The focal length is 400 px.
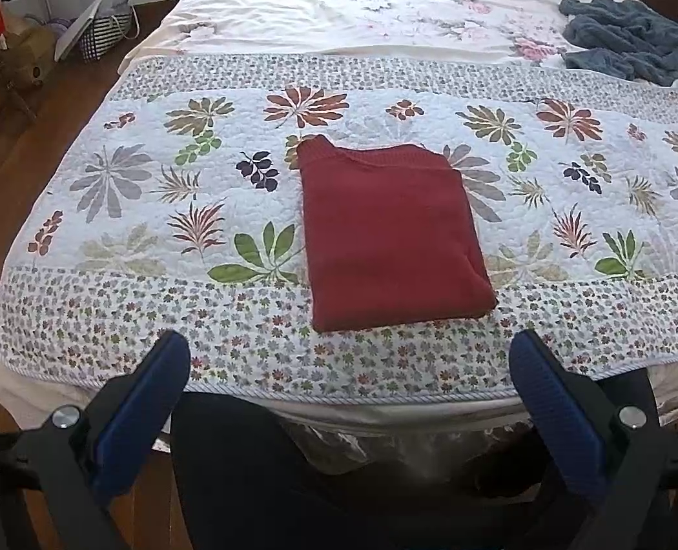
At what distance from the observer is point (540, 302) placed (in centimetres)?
50.6

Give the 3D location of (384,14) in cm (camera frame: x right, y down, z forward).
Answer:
(13.6, -78.5, 101.2)

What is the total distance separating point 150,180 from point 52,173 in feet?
3.91

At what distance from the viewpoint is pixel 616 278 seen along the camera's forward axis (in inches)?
20.88

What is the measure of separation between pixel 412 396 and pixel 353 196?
0.30 metres

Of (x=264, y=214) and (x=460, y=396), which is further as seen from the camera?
(x=264, y=214)

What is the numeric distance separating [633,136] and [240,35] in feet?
3.45

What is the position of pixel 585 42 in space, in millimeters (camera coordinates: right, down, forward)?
(808, -735, 944)

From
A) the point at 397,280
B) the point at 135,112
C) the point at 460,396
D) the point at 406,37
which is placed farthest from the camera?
the point at 406,37

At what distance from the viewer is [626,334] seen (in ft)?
1.51

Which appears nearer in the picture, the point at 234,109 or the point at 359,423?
the point at 359,423

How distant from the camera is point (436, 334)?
0.48 m

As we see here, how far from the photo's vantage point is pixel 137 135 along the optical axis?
664 millimetres

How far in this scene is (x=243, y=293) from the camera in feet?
1.66

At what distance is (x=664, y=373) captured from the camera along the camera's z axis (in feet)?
1.49

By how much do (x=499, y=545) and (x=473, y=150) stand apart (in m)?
0.64

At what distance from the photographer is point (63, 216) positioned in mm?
545

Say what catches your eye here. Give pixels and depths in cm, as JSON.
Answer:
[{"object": "basket", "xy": [109, 30], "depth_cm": 163.5}, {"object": "dark red garment", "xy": [391, 233], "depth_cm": 55.0}, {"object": "crumpled grey-blue blanket", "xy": [638, 40], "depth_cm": 87.0}, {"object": "leaf-patterned quilt", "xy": [154, 320], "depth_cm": 46.4}]
